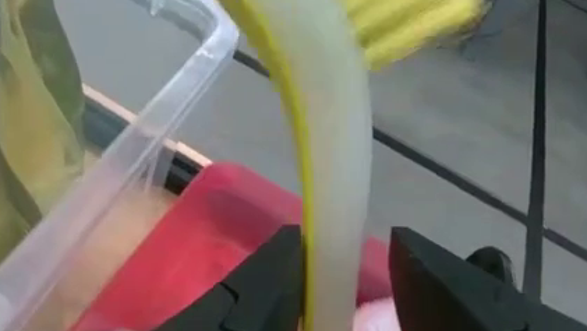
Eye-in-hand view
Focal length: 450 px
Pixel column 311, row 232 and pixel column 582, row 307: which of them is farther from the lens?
When pixel column 311, row 232 and pixel column 582, row 307 are compared by camera distance, the farther is pixel column 582, row 307.
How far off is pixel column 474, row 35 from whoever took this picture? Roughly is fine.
Relative to the camera, pixel column 474, row 35 sits at a depth of 3.0 metres.
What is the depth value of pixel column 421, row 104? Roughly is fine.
The camera sees pixel column 421, row 104 at a depth of 2.2 metres.
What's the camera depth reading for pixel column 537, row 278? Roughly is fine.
The distance between the lens and pixel column 537, row 278 is 1.7 metres.
